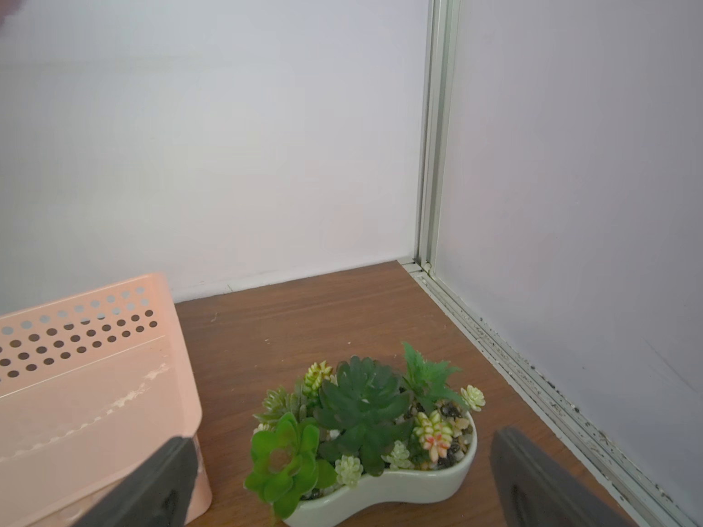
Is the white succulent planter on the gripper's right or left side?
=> right
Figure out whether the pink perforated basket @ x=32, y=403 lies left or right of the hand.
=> left
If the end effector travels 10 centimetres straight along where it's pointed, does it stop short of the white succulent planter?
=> nope
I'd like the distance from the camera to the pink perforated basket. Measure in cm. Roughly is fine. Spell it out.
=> thirty-three centimetres
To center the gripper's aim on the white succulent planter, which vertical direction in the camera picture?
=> down
